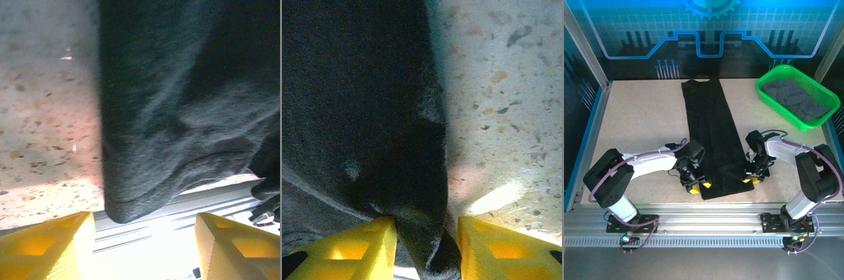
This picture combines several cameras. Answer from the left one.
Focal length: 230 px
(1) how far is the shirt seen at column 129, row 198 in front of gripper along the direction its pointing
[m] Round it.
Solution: 0.01
